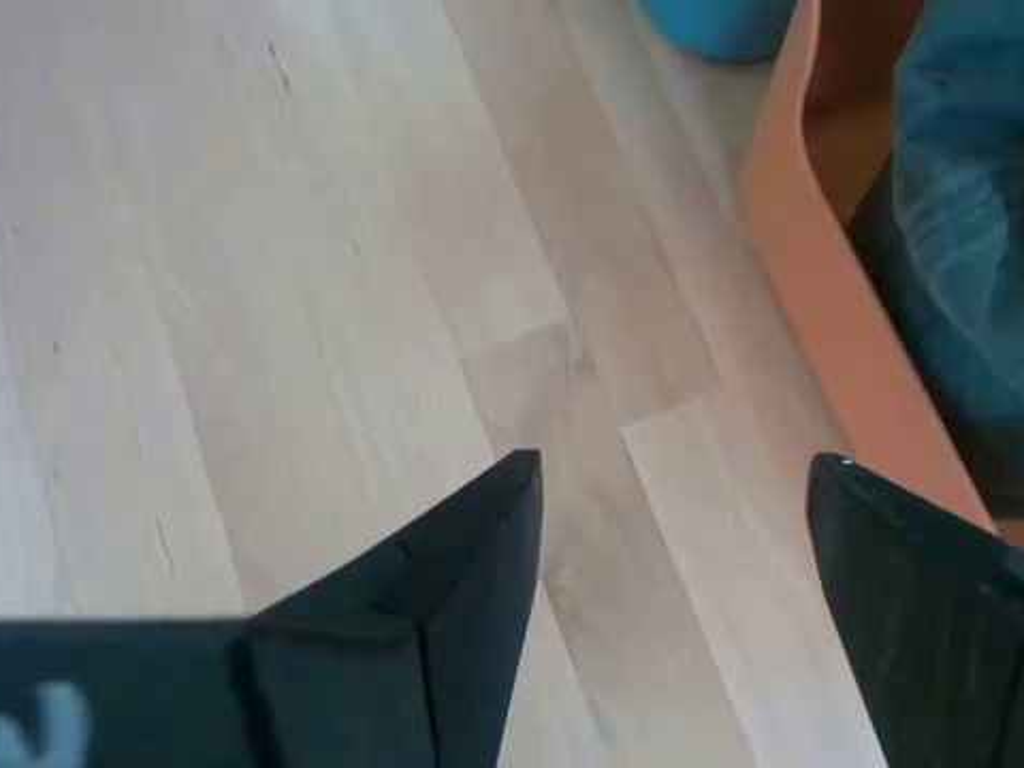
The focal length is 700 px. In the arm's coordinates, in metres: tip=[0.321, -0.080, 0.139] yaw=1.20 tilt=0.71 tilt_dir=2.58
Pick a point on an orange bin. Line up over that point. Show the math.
Orange bin: at (830, 280)
Spot straight below the gripper: (578, 569)
Error right in the picture ≈ 0.076 m
Error up in the picture ≈ 0.092 m
Picture right, in the arm's axes = (cos(yaw), sin(yaw)) = (cos(1.20), sin(1.20)) = (0.362, 0.932)
Picture up, in the arm's axes = (-sin(yaw), cos(yaw)) = (-0.932, 0.362)
Move = error right × picture right + error up × picture up = 0.076 × (0.362, 0.932) + 0.092 × (-0.932, 0.362) = (-0.058, 0.104) m
Goal = tip + move = (0.321, -0.080) + (-0.058, 0.104) = (0.263, 0.024) m
Length of the move = √((-0.058)² + 0.104²) = 0.119 m
Lined up before the move (within 0.02 m)? 0.119 ≥ 0.02, so no
